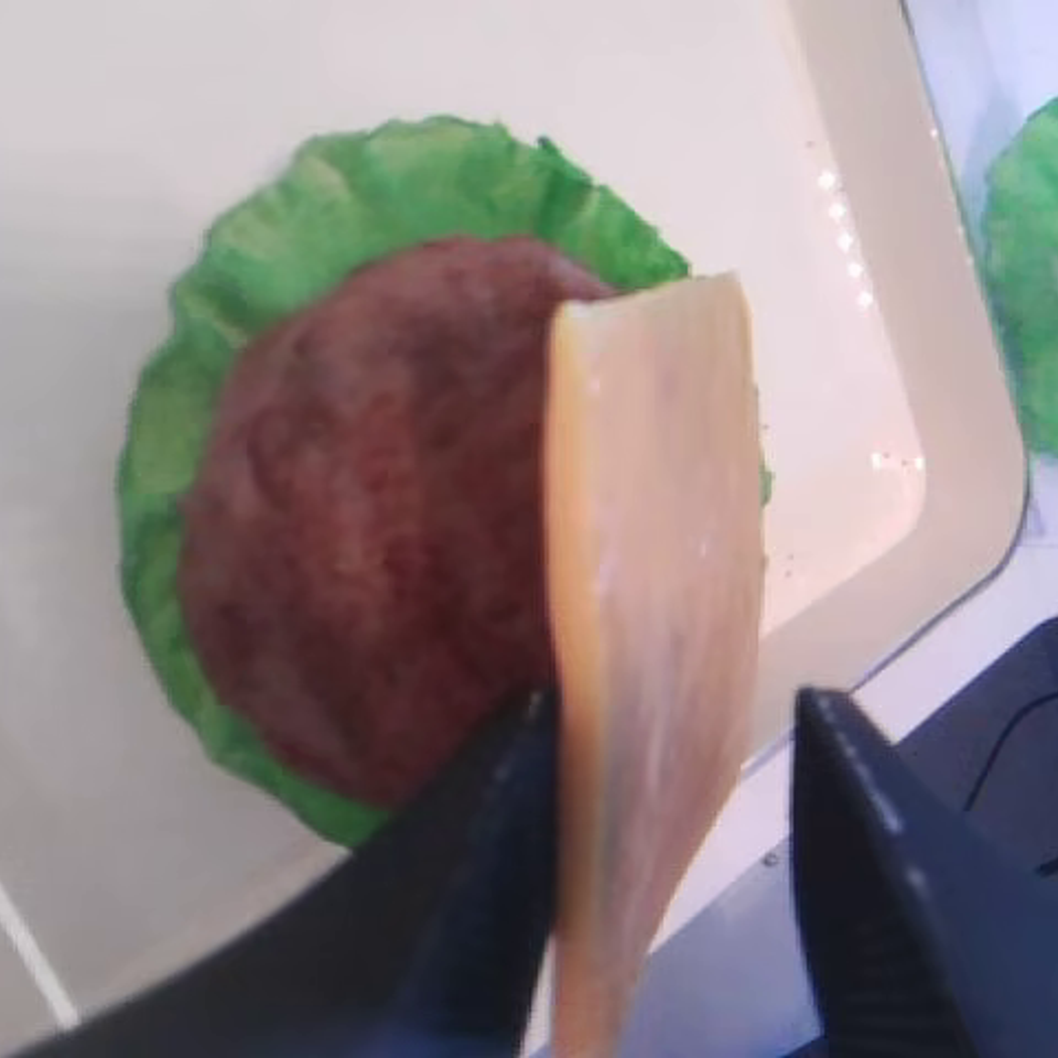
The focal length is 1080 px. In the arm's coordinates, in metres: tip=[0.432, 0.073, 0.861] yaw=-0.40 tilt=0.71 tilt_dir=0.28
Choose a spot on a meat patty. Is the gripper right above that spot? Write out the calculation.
Meat patty: pixel (364, 598)
Going straight down, the gripper lands at: (511, 685)
Offset right in the picture ≈ -0.022 m
Offset up in the picture ≈ 0.014 m
Picture right, in the arm's axes = (cos(yaw), sin(yaw)) = (cos(-0.40), sin(-0.40)) = (0.921, -0.389)
Picture up, in the arm's axes = (-sin(yaw), cos(yaw)) = (0.389, 0.921)
Move = offset right × picture right + offset up × picture up = -0.022 × (0.921, -0.389) + 0.014 × (0.389, 0.921) = (-0.015, 0.021) m
Target = tip + move = (0.432, 0.073) + (-0.015, 0.021) = (0.417, 0.094) m
Distance to move = √((-0.015)² + 0.021²) = 0.026 m
Lined up (within 0.02 m)? 0.026 ≥ 0.02, so no
